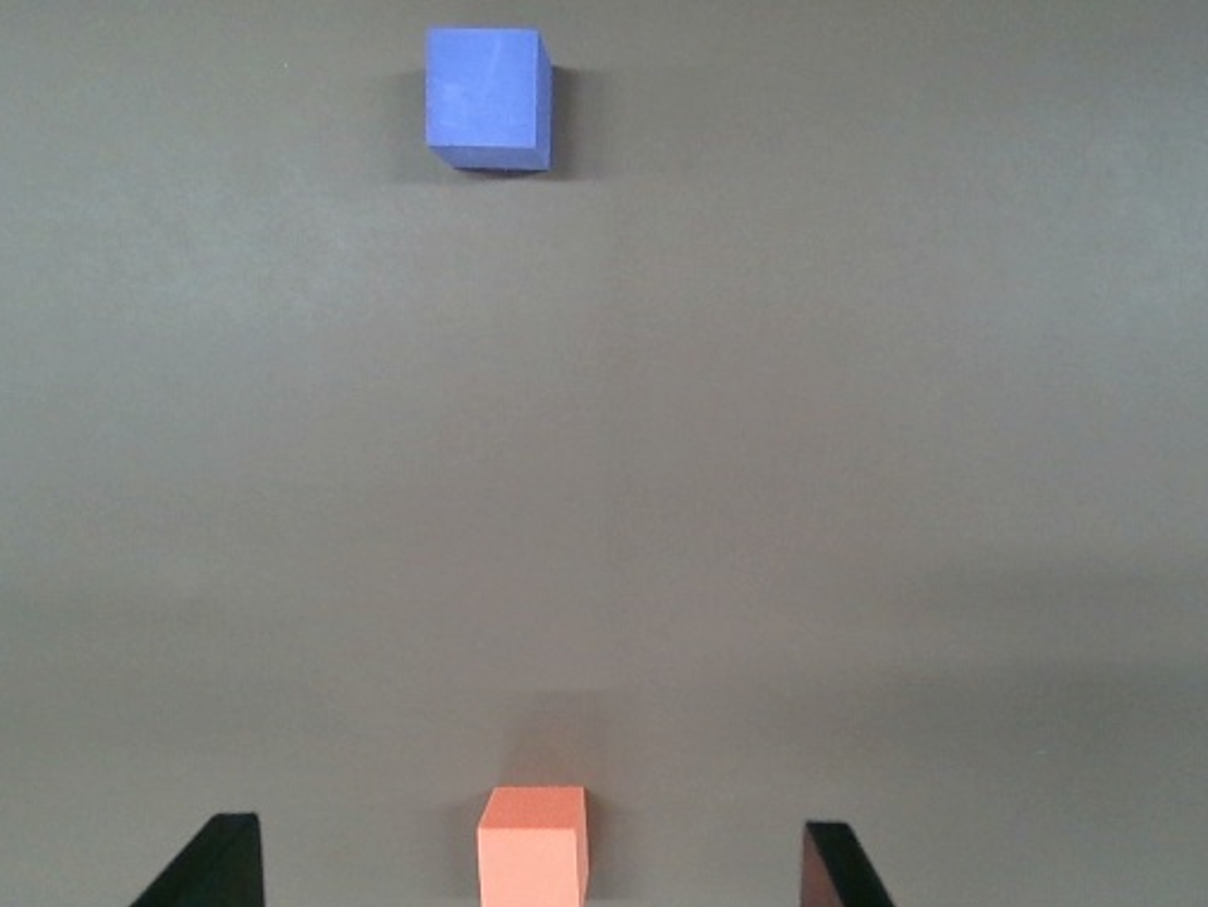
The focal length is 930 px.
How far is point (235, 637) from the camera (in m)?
0.598
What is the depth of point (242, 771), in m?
0.612
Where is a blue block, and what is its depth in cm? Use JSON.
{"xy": [486, 72], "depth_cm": 48.1}
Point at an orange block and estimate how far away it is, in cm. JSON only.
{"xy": [534, 855], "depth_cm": 55.1}
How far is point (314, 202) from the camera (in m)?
0.551
